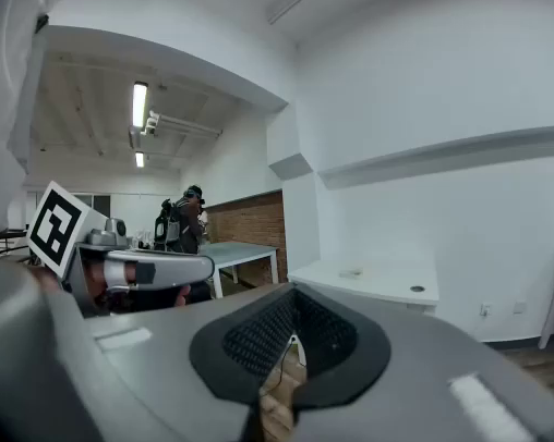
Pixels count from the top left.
(1) From the camera's point of view, is the point at (148, 171) or the table seen at (381, 283) farther away? Reply in plain English.
Solution: My answer is the point at (148, 171).
(2) Let me check the distance from the soap seen at (352, 273) to the table seen at (381, 283). Use m. Reply in plain English.
Solution: About 0.16 m apart.
(3) Of the soap seen at (352, 273) and the point at (274, 218), which one is farther from the camera? Reply in plain English.
Solution: My answer is the point at (274, 218).
(4) how far away is the point at (405, 222) from the camera in this shot
Use m. Reply in plain English.
Solution: 0.96 m.
(5) Is the point at (310, 206) nearer to the camera than the point at (227, 260), or the other way round? Reply in plain English.
Solution: The point at (310, 206), by the look of it.
(6) At what distance from the camera does the point at (187, 206) appear (m)? Reply in plain English.
Solution: Roughly 1.74 m.
